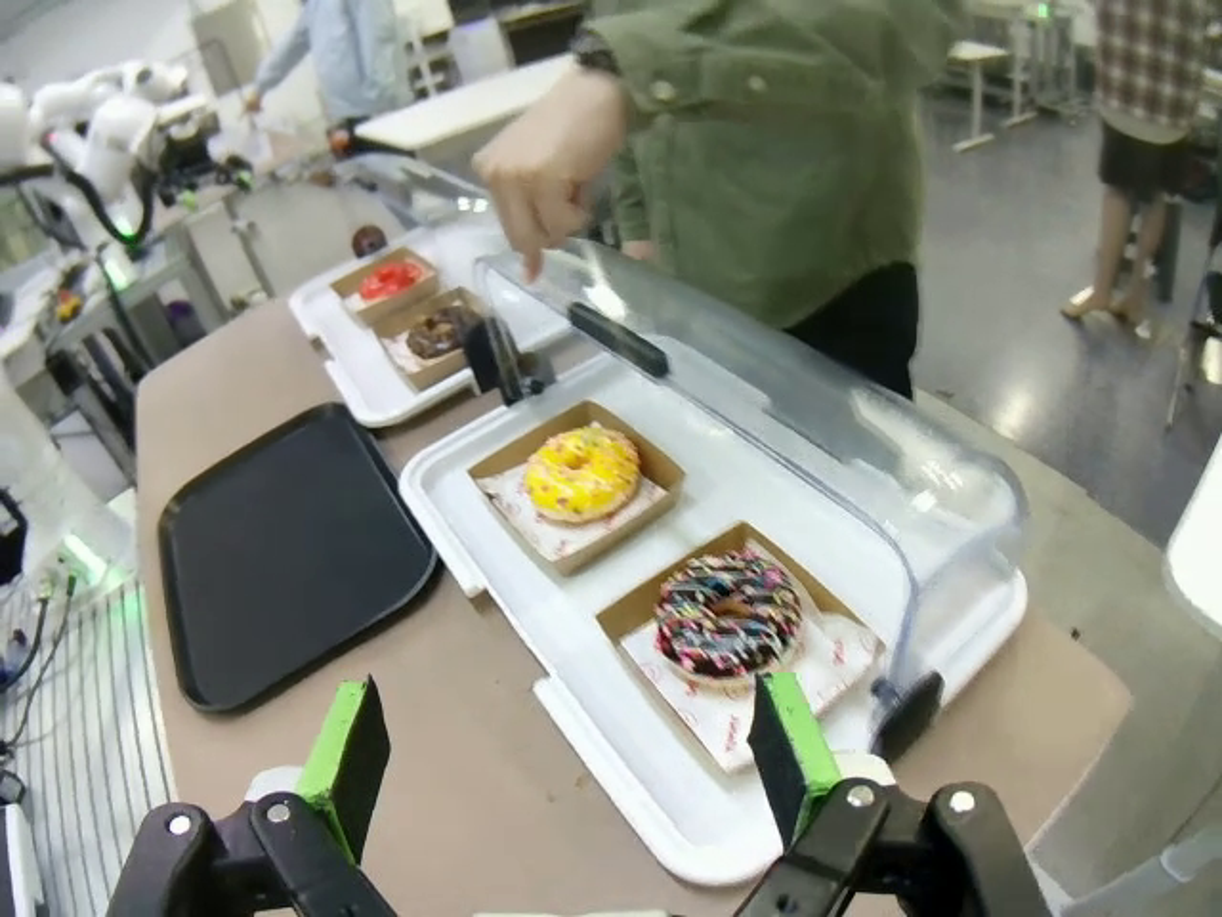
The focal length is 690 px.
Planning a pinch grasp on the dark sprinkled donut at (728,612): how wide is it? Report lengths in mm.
91

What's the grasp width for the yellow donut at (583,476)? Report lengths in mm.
94

